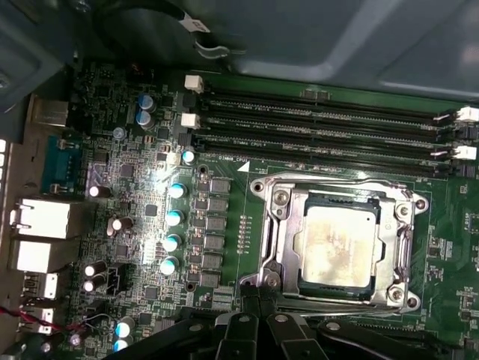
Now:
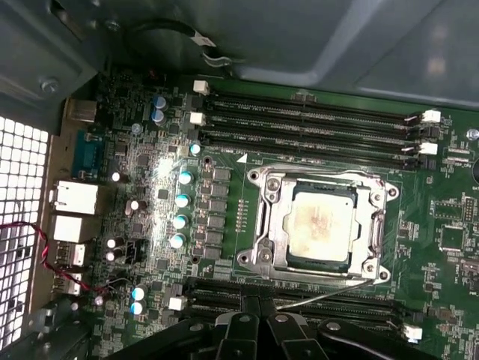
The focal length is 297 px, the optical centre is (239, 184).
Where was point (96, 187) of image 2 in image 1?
[67, 205]
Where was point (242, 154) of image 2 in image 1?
[243, 161]
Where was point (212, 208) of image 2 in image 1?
[210, 226]
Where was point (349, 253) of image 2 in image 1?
[372, 277]
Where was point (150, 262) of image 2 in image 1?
[137, 290]
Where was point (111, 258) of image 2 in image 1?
[89, 288]
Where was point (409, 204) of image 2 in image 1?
[440, 218]
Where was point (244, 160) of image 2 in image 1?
[246, 169]
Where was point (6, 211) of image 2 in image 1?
out of view
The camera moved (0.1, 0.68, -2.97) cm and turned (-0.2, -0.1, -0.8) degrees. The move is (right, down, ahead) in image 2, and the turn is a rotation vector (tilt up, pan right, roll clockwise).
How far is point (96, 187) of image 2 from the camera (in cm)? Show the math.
In image 1: (67, 205)
Lens distortion: small
With the camera's turn undone = (67, 205) rotated by (0.2, 0.1, 0.8) degrees = (67, 202)
Shift in x = 67 - 96 = -29 px
Pixels from centre = 67 - 239 = -172 px
Depth = (focal length * move right - pixels from centre * move ahead) / shift = (297 * 0.1 - (-172) * (-2.97)) / (-29) = (29.7 - 510.84) / (-29) = -481.14 / (-29) = 16.6 cm
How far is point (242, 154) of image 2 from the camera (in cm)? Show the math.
In image 1: (243, 161)
Lens distortion: small
With the camera's turn undone = (243, 161) rotated by (0.2, 0.1, 0.8) degrees = (244, 160)
Shift in y = 160 - 154 = 6 px, too small to triangulate
Estimated depth ~ 19.9 cm
